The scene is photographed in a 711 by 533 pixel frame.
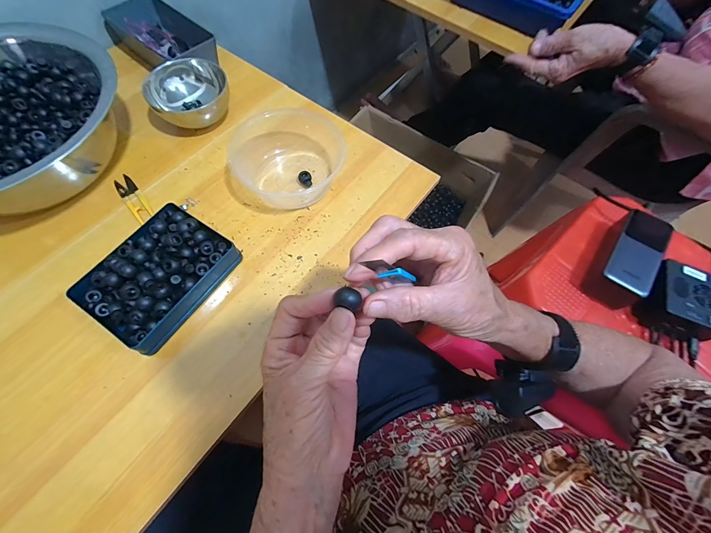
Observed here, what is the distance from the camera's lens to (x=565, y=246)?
453mm

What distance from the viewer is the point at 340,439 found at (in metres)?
0.215

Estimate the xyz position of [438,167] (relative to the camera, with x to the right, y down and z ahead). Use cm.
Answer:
(24.4, -29.0, 92.0)

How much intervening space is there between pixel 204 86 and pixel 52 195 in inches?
9.74

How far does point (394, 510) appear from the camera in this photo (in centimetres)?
26.5

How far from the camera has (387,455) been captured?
0.303 metres

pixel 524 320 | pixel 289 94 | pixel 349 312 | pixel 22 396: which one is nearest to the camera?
pixel 349 312

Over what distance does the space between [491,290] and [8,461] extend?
18.02 inches

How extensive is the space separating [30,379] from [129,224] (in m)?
0.192

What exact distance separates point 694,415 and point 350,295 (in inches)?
10.32

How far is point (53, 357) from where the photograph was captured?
33.4 cm

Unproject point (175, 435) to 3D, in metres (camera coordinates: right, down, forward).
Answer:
(-0.177, 0.165, 0.309)

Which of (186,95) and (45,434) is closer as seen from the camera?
(45,434)

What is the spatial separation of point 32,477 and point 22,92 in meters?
0.469

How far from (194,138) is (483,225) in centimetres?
84.2

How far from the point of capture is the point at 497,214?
1014 mm

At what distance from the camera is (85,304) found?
324 millimetres

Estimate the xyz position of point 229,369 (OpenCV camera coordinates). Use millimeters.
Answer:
(-135, 110, 336)

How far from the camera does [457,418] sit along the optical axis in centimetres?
33.4

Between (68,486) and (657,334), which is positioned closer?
(68,486)

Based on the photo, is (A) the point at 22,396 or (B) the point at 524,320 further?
(A) the point at 22,396

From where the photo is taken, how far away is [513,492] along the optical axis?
226 millimetres

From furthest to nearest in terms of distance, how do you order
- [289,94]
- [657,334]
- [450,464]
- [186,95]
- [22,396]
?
1. [289,94]
2. [186,95]
3. [657,334]
4. [22,396]
5. [450,464]
